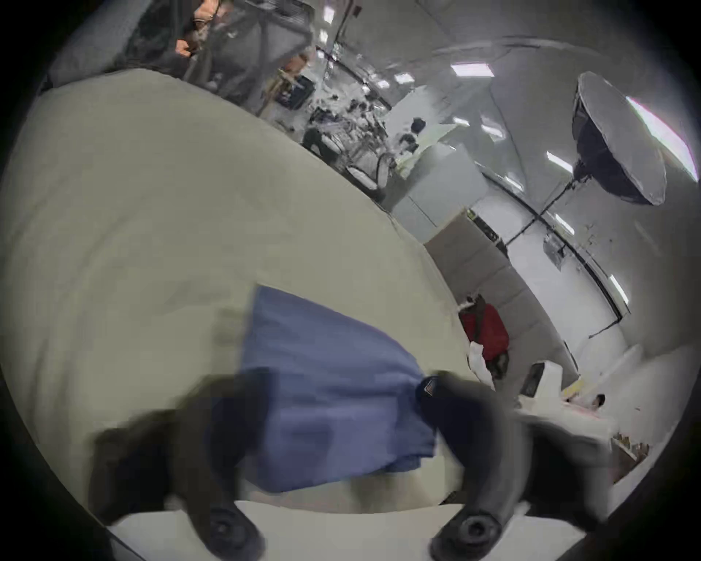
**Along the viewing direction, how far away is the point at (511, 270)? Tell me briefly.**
From the viewpoint of this photo, the point at (511, 270) is 81.0 cm away.

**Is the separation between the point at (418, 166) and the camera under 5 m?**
yes

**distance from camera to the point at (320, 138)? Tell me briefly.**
The estimated depth of the point at (320, 138) from the camera is 281.7 cm.

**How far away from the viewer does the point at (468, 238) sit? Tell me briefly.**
In this image, the depth of the point at (468, 238) is roughly 105.4 cm.

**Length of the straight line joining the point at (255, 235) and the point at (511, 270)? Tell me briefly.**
The estimated distance from the point at (511, 270) to the point at (255, 235) is 105.9 cm.

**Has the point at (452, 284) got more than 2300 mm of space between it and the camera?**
no

